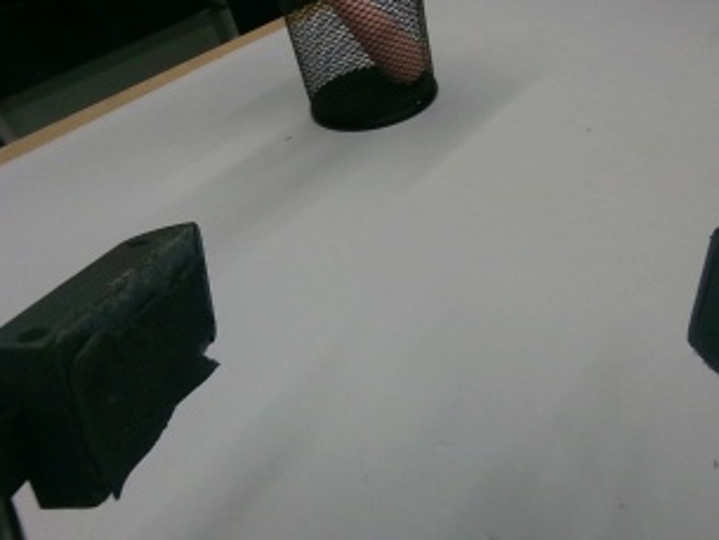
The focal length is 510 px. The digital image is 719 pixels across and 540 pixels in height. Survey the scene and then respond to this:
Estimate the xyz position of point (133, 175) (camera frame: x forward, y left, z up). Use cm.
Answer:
(33.0, 13.8, 5.8)

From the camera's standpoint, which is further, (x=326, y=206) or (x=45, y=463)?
(x=326, y=206)

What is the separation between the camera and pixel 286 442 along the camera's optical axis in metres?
0.160

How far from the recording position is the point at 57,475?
68 mm

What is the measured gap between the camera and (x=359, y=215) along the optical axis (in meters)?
0.242

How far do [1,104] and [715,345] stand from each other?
177.8 cm

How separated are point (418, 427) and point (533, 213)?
111 mm

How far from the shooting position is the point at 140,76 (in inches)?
67.18

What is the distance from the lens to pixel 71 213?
307 millimetres

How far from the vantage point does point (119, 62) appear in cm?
165.6

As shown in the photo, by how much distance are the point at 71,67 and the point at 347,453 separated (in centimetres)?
178.5

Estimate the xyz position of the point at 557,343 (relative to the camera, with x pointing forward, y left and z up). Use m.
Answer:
(0.162, -0.065, -0.024)

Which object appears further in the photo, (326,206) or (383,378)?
(326,206)

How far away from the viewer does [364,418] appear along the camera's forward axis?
0.159 m

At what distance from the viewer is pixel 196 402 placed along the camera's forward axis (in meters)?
0.181

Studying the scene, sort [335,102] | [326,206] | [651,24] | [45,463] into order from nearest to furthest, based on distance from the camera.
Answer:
[45,463]
[326,206]
[335,102]
[651,24]

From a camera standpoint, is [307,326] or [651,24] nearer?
[307,326]

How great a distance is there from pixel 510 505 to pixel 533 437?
2.1cm

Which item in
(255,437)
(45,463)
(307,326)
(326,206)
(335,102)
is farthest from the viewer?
(335,102)

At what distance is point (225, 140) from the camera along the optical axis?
0.340 meters

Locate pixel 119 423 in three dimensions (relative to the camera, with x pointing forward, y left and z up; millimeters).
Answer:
(71, 32, -20)

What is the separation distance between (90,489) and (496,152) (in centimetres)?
23.3

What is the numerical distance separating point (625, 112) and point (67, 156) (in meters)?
0.364
